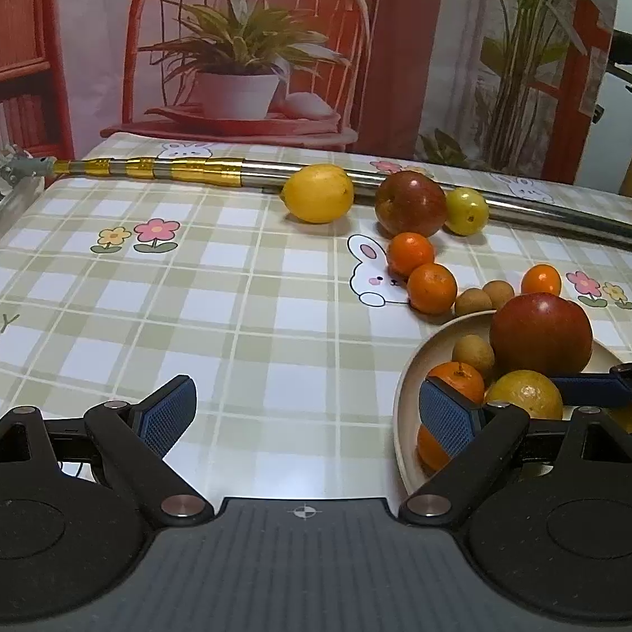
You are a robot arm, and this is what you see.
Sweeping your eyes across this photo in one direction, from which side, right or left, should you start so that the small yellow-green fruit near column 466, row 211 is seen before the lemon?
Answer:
right
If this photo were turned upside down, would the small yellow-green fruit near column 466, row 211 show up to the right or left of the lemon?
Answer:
left
